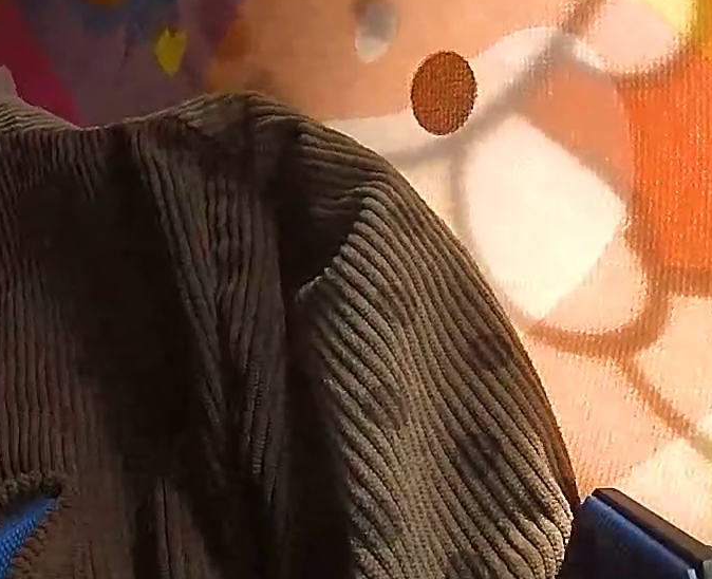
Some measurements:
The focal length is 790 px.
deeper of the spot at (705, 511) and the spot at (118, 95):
The spot at (118, 95)
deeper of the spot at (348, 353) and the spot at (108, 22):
The spot at (108, 22)
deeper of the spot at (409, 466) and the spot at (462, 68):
The spot at (462, 68)
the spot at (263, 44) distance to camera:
9 inches
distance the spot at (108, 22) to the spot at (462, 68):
8 inches
